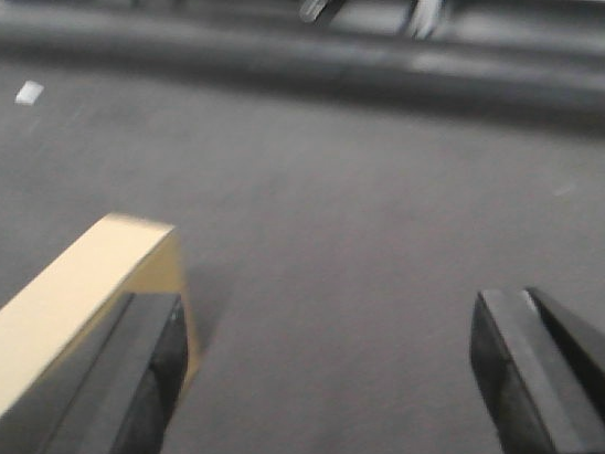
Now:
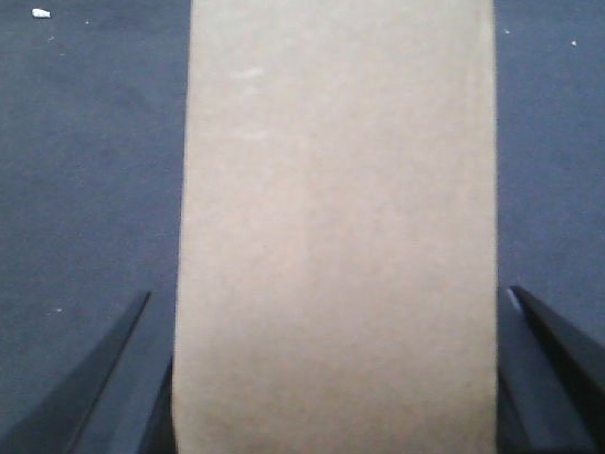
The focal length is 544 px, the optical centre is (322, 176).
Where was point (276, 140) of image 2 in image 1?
out of view
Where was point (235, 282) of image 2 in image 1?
out of view
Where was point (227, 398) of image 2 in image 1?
out of view
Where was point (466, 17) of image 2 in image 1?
out of view
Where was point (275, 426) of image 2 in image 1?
out of view
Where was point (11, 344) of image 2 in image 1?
out of view
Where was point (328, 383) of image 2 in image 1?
out of view
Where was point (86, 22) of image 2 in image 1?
[77, 113]
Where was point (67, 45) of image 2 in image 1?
[48, 140]
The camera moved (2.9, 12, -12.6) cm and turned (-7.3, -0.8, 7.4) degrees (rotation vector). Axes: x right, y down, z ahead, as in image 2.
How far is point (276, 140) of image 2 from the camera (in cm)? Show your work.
Same point in image 1: out of view, so can't triangulate
Depth by eye ≈ 8.1 cm
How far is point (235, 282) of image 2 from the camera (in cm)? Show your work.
Same point in image 1: out of view, so can't triangulate
Depth by eye ≈ 8.0 cm
